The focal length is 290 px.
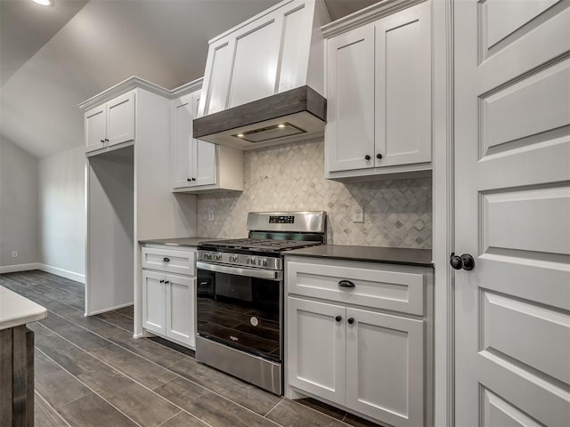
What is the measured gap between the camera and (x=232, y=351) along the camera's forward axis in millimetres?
2049

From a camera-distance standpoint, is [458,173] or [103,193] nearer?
[458,173]

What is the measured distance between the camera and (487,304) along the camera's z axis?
1.08 m

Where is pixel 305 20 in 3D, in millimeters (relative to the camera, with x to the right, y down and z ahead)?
(138, -1275, 1900)

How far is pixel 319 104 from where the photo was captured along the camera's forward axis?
1917 mm

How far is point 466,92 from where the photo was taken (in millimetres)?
1138

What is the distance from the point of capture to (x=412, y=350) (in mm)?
1410

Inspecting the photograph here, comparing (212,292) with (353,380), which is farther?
(212,292)

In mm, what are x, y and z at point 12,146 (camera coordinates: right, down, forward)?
(-5495, -1353, 5812)

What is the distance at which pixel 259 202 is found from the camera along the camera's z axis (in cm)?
280

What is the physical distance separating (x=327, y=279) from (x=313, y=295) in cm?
14

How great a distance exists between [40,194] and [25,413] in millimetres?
6937

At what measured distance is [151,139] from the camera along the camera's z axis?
287cm

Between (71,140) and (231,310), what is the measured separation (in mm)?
4713

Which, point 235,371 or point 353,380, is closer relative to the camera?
point 353,380

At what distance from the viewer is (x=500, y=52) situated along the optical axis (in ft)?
3.34

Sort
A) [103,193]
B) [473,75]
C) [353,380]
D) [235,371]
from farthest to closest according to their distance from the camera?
[103,193] > [235,371] > [353,380] > [473,75]

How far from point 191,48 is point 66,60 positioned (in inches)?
71.0

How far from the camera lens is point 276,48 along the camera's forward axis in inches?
79.0

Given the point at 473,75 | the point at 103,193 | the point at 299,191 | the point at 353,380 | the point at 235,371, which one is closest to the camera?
the point at 473,75

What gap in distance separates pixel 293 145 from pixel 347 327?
1.59 meters

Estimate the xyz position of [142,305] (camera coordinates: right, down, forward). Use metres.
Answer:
(-1.37, 0.89, 2.78)

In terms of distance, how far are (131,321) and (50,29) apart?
324 cm
